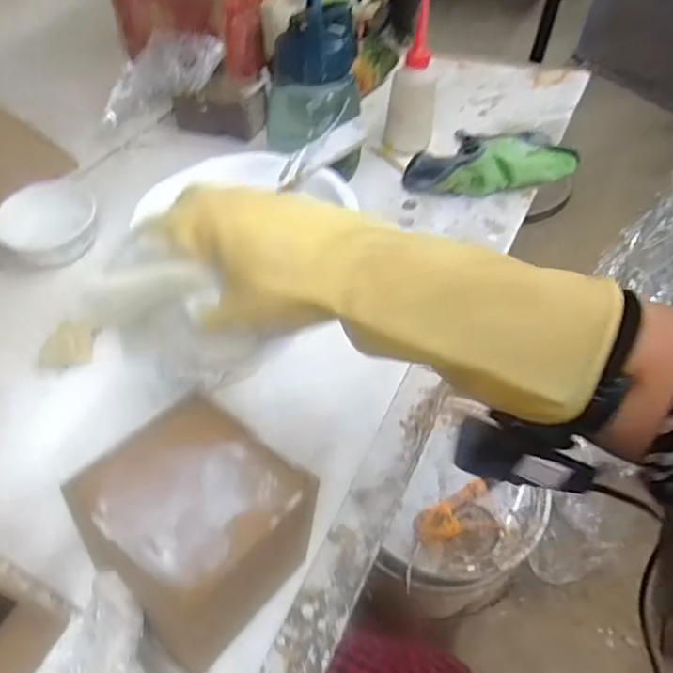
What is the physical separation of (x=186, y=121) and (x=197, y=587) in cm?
69.1

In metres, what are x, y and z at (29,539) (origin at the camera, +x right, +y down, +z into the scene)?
(-0.251, 0.166, 0.411)

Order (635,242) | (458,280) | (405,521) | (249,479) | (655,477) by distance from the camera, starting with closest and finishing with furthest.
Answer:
(458,280)
(655,477)
(249,479)
(405,521)
(635,242)

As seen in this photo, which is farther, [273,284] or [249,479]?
[249,479]

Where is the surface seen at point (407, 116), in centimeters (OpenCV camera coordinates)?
(8.7, -28.1, 73.9)

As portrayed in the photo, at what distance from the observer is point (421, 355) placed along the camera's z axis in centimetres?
26.8

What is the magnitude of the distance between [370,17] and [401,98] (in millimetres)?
187

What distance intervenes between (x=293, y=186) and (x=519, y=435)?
375mm

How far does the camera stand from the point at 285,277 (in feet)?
0.884

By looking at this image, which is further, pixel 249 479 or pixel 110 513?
pixel 249 479

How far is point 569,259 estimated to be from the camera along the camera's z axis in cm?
156.9

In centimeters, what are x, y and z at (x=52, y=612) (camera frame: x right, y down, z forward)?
(-21.1, 20.5, 37.2)

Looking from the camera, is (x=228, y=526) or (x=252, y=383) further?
(x=252, y=383)

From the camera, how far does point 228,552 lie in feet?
0.951

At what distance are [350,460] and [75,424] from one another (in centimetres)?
25.9

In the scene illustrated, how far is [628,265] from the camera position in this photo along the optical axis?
158.1 centimetres

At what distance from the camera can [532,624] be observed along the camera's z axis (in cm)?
101.6

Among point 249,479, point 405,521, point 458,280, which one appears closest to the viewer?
point 458,280

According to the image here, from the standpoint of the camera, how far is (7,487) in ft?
1.450

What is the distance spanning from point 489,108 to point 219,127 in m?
0.394

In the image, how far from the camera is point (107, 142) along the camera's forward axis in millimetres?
774

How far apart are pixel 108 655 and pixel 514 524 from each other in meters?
0.678

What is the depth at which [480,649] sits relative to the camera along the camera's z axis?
99.7 cm
